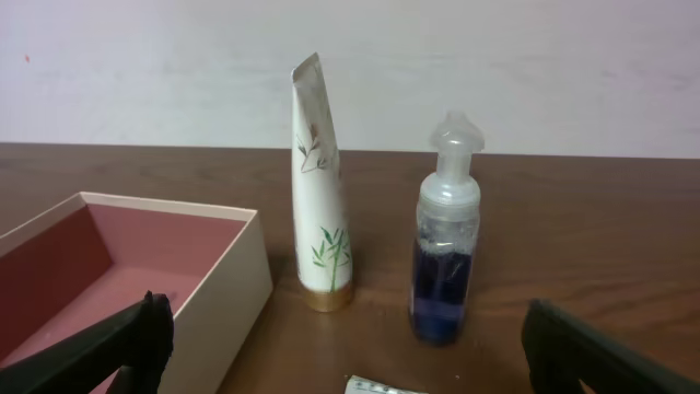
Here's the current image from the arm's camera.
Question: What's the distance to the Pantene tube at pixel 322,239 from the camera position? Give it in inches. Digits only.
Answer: 10.8

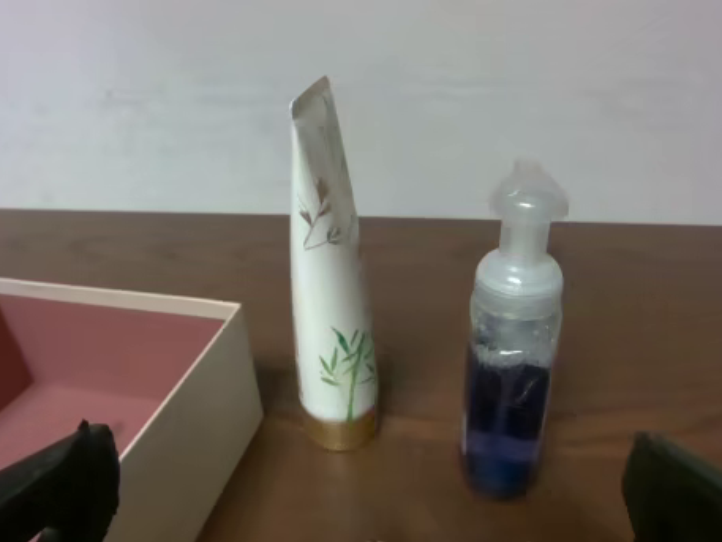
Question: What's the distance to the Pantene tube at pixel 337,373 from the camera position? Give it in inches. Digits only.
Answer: 11.1

